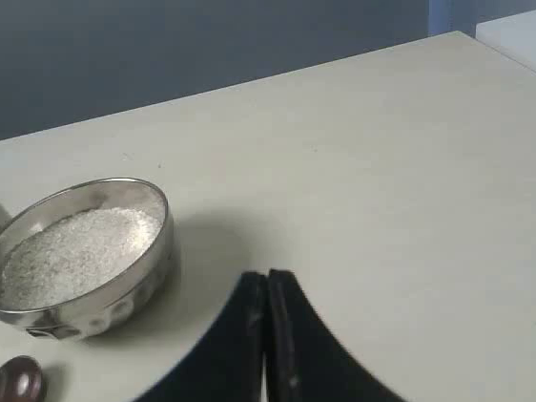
### how far forward along the gripper's axis is the bowl @ (74, 257) relative to the finger tips
Use centimeters. A rough figure will do. Don't use digits.
twenty-three centimetres

### Which way to the bowl @ (74, 257) from the tool tip, left or right?
left

